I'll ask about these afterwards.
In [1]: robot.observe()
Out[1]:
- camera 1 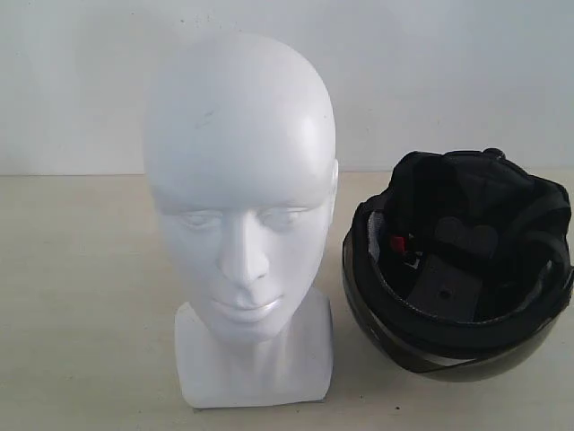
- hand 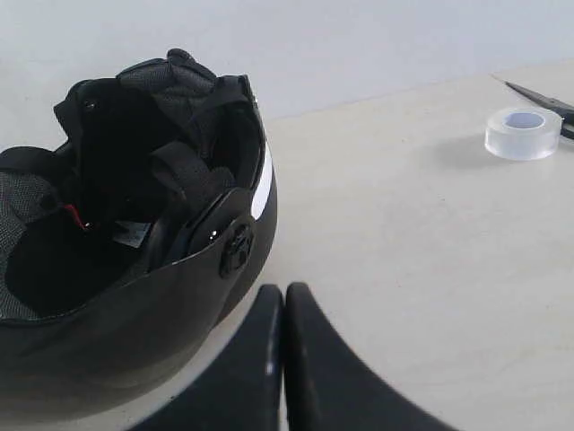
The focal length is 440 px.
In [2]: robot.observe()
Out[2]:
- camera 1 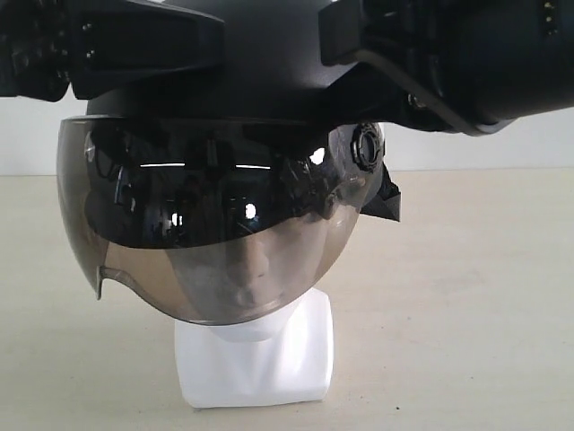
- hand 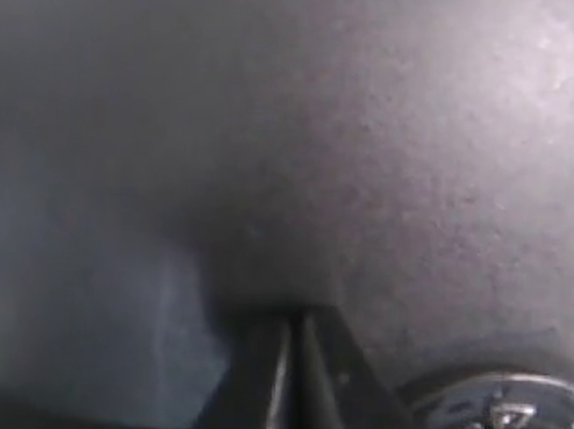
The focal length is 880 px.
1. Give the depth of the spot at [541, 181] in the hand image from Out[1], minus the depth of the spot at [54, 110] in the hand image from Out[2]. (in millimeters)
309 millimetres
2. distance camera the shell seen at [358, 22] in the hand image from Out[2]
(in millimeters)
121 millimetres
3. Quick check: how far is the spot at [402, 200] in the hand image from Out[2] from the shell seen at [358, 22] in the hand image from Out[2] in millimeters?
26 millimetres
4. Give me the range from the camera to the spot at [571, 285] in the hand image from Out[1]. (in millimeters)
327 millimetres
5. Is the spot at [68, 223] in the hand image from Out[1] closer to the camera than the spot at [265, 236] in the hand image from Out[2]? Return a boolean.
false
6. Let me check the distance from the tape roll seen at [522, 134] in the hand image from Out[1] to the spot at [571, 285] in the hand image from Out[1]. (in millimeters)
192 millimetres
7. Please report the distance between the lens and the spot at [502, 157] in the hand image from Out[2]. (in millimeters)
121 millimetres
